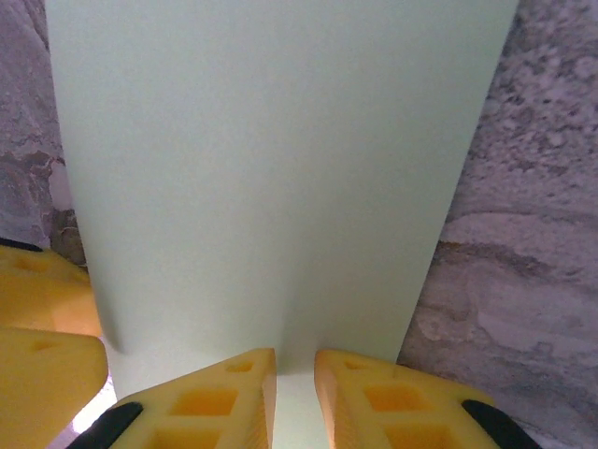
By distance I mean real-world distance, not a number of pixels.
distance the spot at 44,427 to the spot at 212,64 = 0.09 m.
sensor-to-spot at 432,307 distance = 0.07 m.
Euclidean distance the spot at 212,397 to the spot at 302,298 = 0.03 m.
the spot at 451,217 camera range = 0.06 m.
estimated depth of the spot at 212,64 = 0.07 m.
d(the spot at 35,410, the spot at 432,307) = 0.09 m.
